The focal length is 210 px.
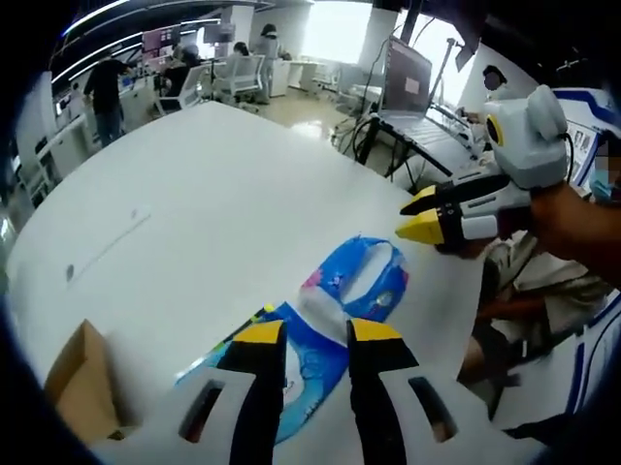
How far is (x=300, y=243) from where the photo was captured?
1.019ft

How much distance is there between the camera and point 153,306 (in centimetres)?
19.7

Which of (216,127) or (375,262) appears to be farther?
(216,127)

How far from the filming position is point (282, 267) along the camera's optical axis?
0.279 m

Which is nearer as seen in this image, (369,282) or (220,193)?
(369,282)

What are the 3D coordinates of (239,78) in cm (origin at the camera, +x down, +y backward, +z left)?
(-195.1, -195.1, 101.5)

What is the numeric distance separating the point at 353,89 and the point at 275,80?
1978 mm

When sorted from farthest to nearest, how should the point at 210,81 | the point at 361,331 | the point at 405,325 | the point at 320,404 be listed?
the point at 210,81 > the point at 405,325 > the point at 320,404 > the point at 361,331

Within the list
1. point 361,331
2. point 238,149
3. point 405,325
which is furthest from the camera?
point 238,149

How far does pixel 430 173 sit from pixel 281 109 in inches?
101.59

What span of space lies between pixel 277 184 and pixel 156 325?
1.070ft

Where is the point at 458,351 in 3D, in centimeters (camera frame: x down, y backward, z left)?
(19.1, -22.5, -22.2)

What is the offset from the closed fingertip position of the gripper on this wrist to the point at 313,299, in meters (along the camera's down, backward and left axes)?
(0.026, -0.092, 0.002)

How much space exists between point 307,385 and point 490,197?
24.1cm

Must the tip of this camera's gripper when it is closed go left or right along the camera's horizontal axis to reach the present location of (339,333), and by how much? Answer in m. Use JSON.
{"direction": "right", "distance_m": 0.025}

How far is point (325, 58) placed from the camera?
128.68 inches

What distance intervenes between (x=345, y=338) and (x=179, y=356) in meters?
0.203

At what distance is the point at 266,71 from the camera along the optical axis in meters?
2.334

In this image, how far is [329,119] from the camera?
2810mm

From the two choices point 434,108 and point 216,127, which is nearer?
point 216,127

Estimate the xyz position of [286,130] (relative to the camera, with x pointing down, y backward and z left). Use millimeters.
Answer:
(-303, -561, 95)

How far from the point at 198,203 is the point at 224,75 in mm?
2763

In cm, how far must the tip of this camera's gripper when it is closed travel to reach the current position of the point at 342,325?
9.7

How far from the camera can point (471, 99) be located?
2.407 metres

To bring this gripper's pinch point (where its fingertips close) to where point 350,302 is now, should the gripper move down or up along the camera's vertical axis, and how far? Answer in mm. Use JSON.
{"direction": "down", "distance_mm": 27}

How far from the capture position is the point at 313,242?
1.037 feet

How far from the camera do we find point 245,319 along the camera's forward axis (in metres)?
0.223
